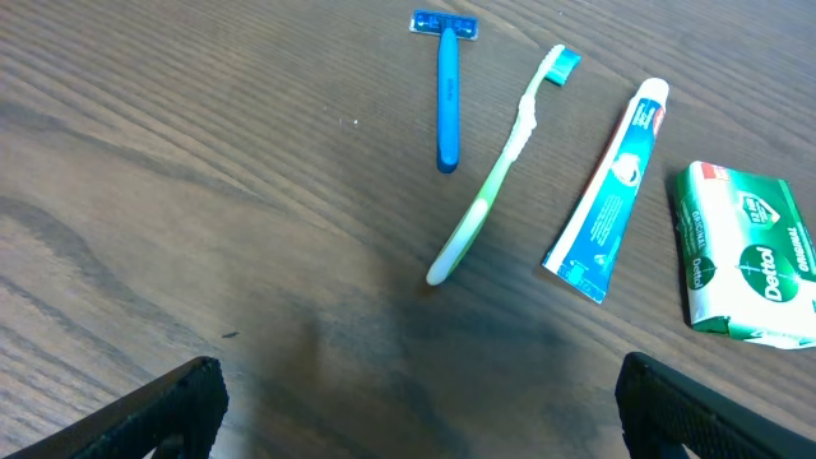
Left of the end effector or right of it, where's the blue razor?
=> right
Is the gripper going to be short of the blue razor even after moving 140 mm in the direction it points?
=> Yes
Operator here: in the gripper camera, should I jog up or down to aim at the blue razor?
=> up
